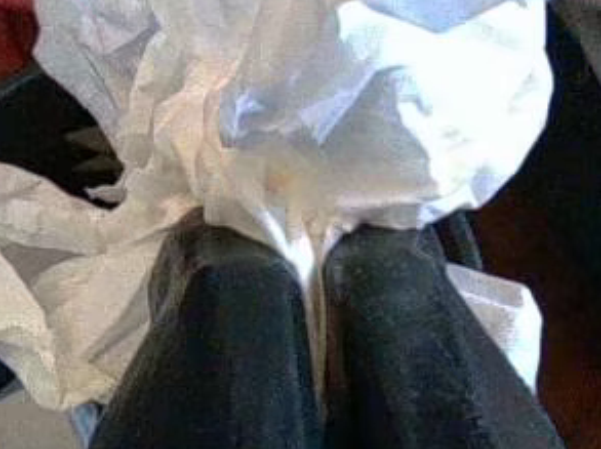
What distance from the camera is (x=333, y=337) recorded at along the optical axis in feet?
0.242

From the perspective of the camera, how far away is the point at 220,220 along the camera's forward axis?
0.274 ft

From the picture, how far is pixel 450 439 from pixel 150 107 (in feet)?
0.200

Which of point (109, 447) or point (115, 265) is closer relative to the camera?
point (109, 447)

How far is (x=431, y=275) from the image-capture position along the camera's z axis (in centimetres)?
7.6

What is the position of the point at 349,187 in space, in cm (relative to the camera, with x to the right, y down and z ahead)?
(0.5, -0.4, 8.2)

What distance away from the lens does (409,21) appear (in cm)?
7.9

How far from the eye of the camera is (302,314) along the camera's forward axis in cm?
7.0

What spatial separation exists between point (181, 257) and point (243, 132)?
0.046ft

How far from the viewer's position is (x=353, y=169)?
0.082 meters

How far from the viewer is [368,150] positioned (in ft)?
0.265

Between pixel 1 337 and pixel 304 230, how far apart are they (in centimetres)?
4.7

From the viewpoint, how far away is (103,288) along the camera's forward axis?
0.111 metres

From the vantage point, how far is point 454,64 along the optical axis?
0.274 feet

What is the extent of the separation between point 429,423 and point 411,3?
0.128ft

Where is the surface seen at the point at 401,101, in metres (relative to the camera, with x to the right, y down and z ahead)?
(0.010, -0.012, 0.079)

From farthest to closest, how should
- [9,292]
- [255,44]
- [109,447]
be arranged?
1. [9,292]
2. [255,44]
3. [109,447]

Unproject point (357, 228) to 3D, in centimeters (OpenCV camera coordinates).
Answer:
(0.6, 0.0, 8.3)

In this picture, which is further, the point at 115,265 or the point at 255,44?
the point at 115,265

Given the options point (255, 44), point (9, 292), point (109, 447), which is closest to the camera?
point (109, 447)

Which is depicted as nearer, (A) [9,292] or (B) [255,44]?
(B) [255,44]

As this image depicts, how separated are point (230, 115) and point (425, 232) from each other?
0.076 ft

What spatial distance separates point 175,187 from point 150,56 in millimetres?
17
